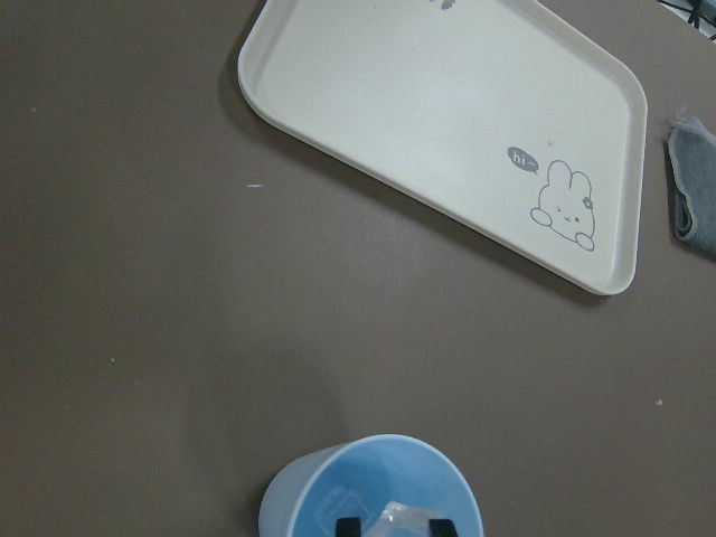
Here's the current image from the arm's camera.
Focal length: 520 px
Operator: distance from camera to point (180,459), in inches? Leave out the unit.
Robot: 9.3
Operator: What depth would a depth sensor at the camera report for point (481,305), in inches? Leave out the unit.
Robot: 12.9
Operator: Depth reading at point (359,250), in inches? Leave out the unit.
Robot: 11.9
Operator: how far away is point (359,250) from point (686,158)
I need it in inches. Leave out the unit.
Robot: 13.1
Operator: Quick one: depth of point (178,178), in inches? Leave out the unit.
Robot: 10.7
